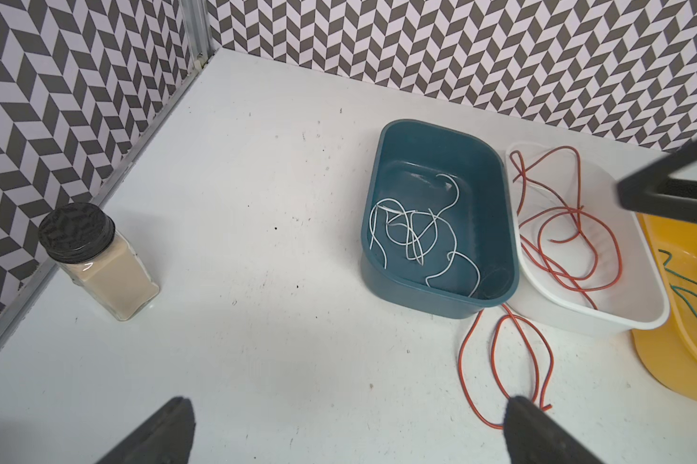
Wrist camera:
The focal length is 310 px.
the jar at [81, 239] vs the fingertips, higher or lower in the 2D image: Higher.
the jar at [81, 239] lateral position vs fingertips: Left 8 inches.
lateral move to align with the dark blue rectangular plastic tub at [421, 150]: Right 6 inches.
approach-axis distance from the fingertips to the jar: 6 inches.
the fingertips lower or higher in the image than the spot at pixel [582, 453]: Higher.
